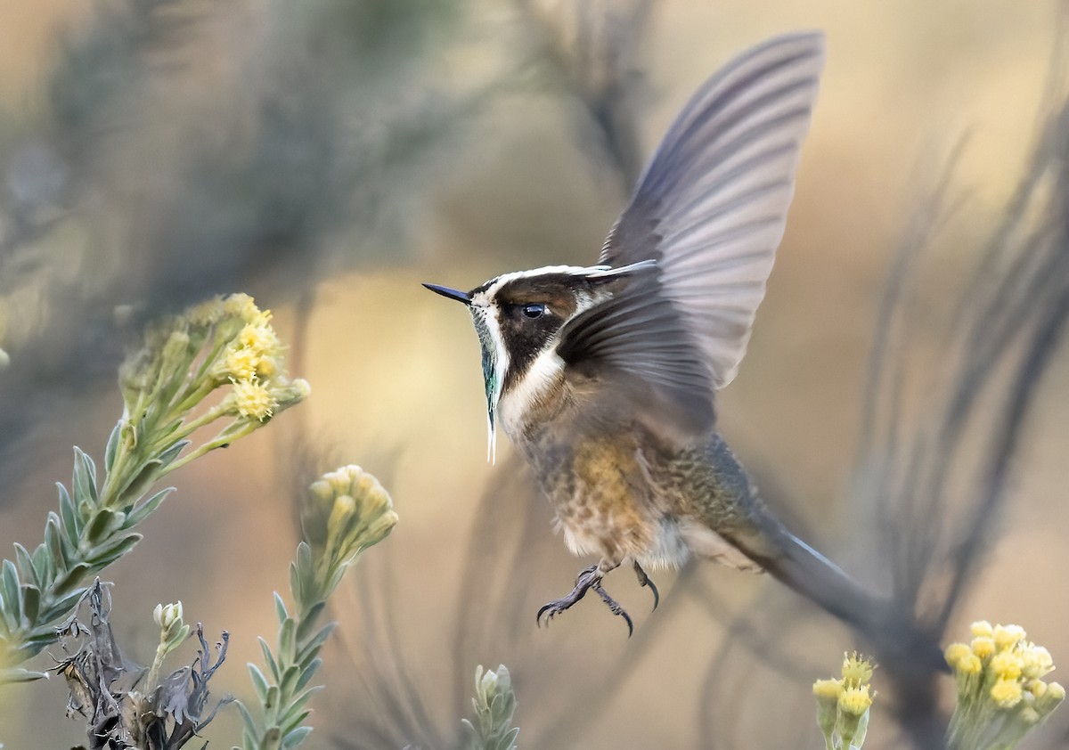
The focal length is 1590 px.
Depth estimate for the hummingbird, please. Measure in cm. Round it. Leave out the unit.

27

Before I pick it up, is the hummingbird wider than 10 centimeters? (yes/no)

No.

